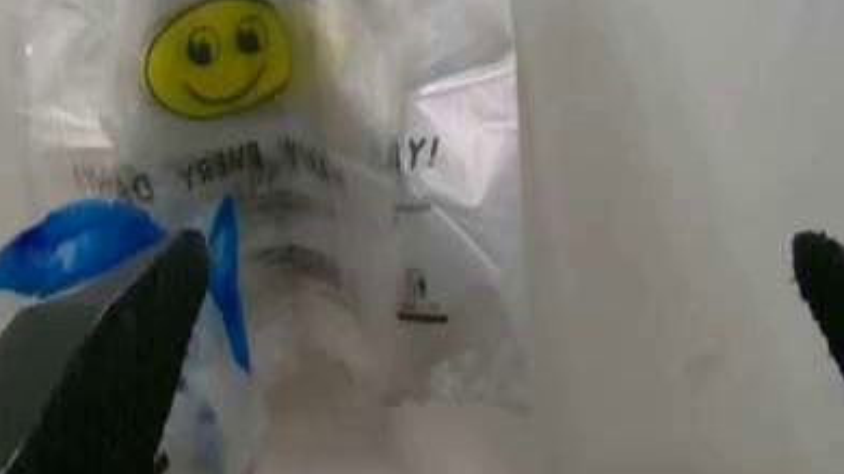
Input: What's the biggest dimension of the smiley in centimetres?
Output: About 9.5 centimetres.
Input: what is distance of the smiley to the camera
Give it in centimetres.
Output: About 46.7 centimetres.
